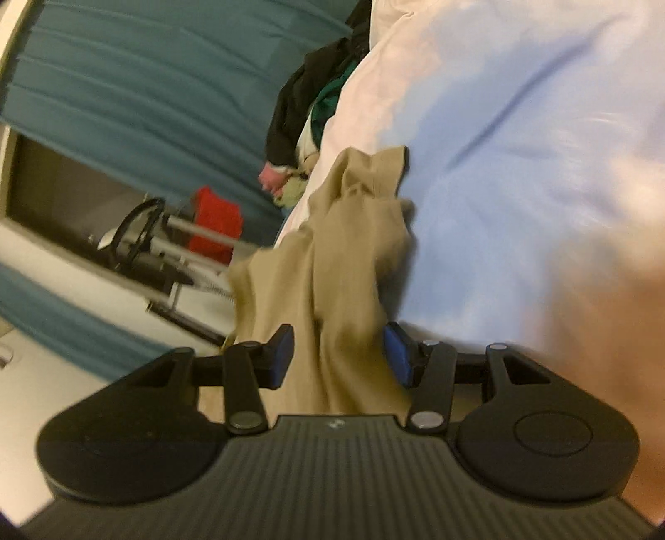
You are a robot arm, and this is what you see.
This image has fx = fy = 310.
Query: Tell me the distance from the viewpoint to the pale blue bedding located at 519,166. Answer N/A if you can't see it.
Result: 11.6 cm
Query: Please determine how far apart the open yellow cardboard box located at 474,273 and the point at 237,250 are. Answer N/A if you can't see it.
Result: N/A
